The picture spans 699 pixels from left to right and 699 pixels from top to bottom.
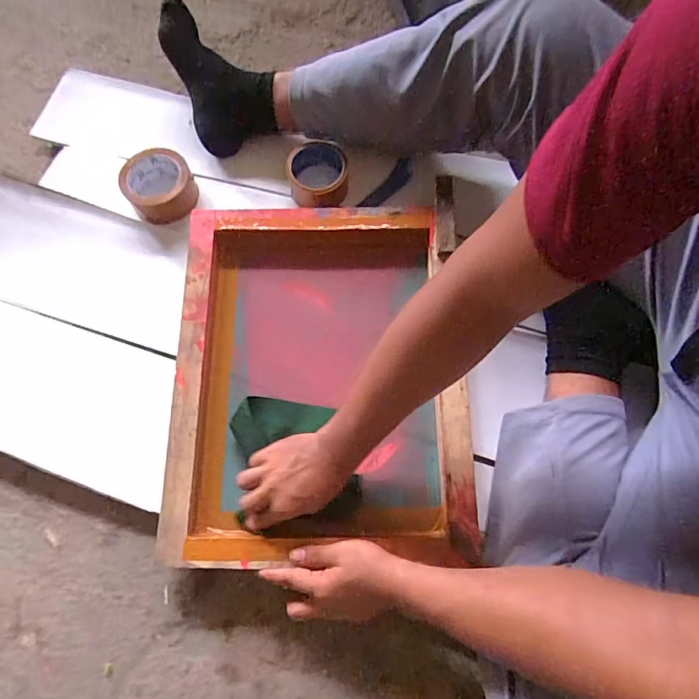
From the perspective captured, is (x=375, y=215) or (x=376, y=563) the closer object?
(x=376, y=563)

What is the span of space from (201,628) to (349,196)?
0.613m

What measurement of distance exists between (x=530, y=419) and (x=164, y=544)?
467 millimetres

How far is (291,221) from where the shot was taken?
0.642 metres

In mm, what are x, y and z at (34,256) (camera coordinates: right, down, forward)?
(-455, -135, 667)

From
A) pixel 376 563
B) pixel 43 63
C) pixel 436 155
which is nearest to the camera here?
pixel 376 563

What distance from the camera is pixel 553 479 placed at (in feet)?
1.708

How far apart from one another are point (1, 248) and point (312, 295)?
460 mm

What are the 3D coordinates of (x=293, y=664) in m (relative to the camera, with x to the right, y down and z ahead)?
(-0.067, 0.375, 0.550)

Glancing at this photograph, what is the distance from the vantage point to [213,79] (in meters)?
0.673

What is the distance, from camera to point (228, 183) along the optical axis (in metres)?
0.711

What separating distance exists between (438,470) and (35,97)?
0.881 meters

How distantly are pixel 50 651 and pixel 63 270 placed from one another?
489 mm

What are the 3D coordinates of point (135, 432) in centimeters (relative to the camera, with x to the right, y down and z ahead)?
(-28.2, 11.0, 61.0)

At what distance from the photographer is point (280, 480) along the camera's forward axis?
511 mm

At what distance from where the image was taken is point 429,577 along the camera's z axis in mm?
461

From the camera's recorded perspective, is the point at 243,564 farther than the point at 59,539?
No

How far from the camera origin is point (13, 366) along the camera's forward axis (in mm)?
634

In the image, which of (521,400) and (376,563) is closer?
(376,563)

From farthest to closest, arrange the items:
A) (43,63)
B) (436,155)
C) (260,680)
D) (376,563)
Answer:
(43,63), (436,155), (260,680), (376,563)

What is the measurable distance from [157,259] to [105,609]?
461mm

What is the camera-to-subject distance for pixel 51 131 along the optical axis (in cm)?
73.2

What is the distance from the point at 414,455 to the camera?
59.9cm
